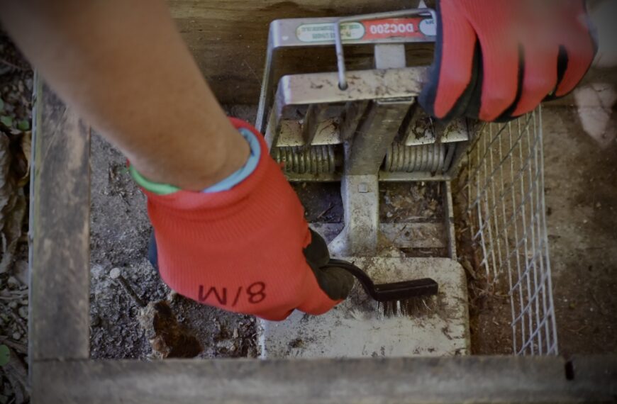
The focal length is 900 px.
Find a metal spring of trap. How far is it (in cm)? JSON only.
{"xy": [419, 157], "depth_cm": 84.4}
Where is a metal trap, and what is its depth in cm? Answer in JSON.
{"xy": [364, 159], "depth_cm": 80.2}
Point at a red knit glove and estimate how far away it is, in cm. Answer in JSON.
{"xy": [246, 247], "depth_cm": 65.9}
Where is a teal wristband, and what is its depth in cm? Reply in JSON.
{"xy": [219, 184], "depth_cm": 61.1}
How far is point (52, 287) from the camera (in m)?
0.589
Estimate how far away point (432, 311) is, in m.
0.842
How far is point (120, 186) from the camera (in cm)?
91.9
